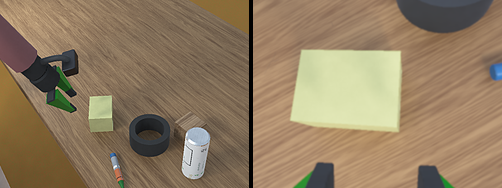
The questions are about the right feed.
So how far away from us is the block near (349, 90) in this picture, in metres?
0.192 m
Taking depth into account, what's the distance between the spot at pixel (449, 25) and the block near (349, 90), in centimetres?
12.1 cm
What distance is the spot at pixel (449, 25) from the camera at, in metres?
0.232 m
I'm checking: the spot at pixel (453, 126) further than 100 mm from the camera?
yes
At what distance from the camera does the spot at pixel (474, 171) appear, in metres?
0.216 m
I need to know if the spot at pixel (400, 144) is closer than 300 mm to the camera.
yes
